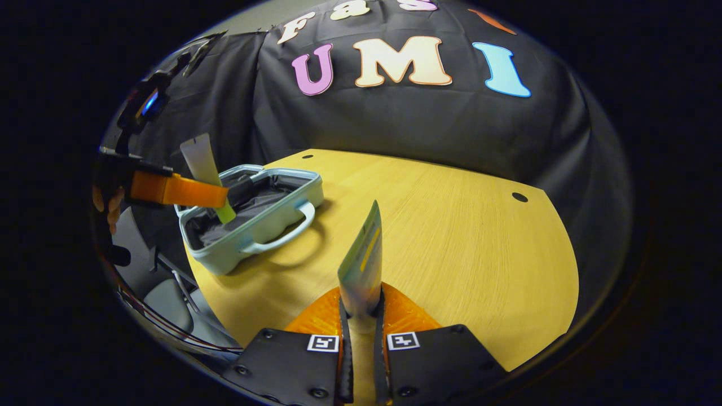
- does the camera sit more than 100 mm from the point at [254, 276]
= yep
- How far off is the desk near [479, 254] from whoever took this picture? I need it in mm.
= 262
- Which object lies further away from the lens, the point at [325, 313] or the point at [383, 104]?
= point at [383, 104]
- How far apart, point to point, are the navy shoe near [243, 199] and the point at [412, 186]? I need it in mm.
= navy shoe not found
